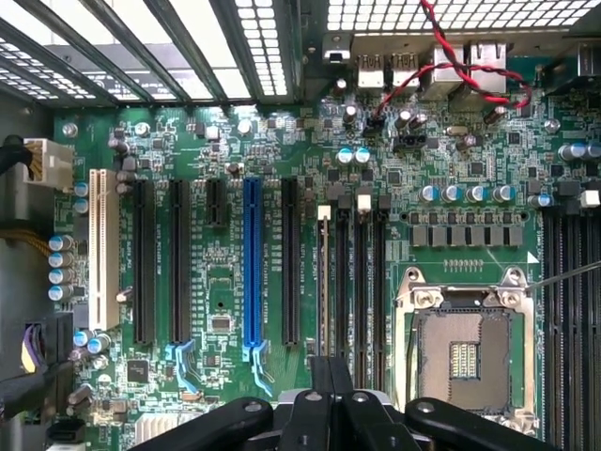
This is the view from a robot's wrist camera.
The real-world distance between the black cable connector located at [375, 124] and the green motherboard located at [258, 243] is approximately nine centimetres.
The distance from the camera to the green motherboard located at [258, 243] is twenty centimetres.
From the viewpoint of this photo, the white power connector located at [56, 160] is nineteen centimetres away.
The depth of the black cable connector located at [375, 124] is nineteen centimetres.
